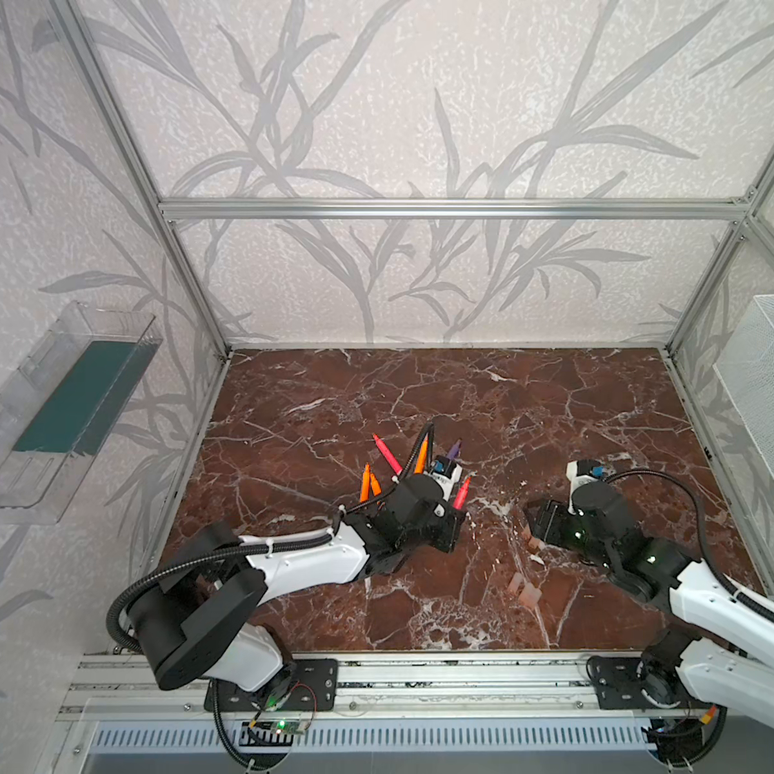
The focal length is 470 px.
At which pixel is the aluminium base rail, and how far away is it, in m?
(366, 702), 0.742 m
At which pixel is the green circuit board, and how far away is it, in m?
(262, 727), 0.719 m
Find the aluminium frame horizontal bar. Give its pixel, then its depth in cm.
(169, 209), 95.4 cm
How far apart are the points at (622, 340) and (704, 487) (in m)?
0.454
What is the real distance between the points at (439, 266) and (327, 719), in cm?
89.6
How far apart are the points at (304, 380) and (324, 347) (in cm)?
11.9
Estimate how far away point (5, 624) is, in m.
0.643
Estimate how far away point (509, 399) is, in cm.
113.4
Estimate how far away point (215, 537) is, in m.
0.473
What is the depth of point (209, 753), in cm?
69.6
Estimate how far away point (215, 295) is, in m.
1.144
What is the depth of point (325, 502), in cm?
96.1
